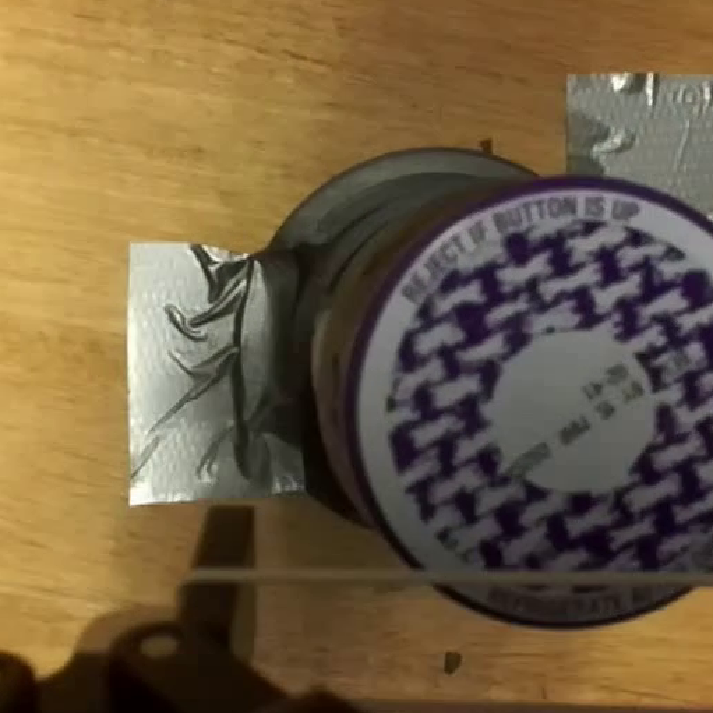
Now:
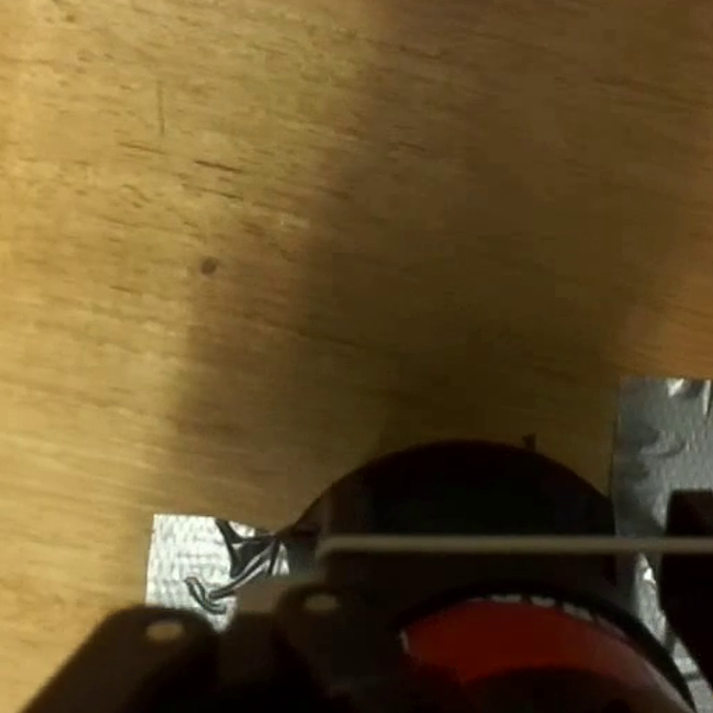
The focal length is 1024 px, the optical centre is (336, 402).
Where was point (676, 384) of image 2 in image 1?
[620, 79]
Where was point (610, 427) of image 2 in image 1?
[562, 126]
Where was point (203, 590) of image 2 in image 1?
[182, 318]
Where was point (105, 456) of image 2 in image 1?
[79, 187]
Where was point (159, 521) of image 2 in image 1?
[135, 249]
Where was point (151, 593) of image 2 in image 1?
[135, 328]
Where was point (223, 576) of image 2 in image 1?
[202, 302]
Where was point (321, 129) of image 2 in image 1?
out of view
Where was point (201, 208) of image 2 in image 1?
out of view
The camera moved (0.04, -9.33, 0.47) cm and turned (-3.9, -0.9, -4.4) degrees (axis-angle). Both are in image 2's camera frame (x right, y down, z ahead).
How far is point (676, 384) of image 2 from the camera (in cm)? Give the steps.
Same point in image 1: (620, 79)
Lens distortion: small
Without the rotation = (620, 79) rotated by (3.9, 0.9, 4.4) degrees = (672, 23)
Disparity in y = 23 − 384 = -361 px
Pixels from centre = 23 − 402 = -379 px
Depth = (focal length × move down − pixels from centre × move ahead) ÷ disparity = (1024 × (-9.33) − (-379) × 0.47) ÷ (-361) = (-9553.92 − (-178.13)) ÷ (-361) = -9375.79 ÷ (-361) = 26.0 cm
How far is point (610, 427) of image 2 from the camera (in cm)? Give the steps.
Same point in image 1: (562, 126)
Lens distortion: small
Without the rotation = (562, 126) rotated by (3.9, 0.9, 4.4) degrees = (608, 68)
Disparity in y = 68 − 427 = -359 px
Pixels from centre = 68 − 402 = -334 px
Depth = (focal length × move down − pixels from centre × move ahead) ÷ disparity = (1024 × (-9.33) − (-334) × 0.47) ÷ (-359) = (-9553.92 − (-156.98)) ÷ (-359) = -9396.94 ÷ (-359) = 26.2 cm
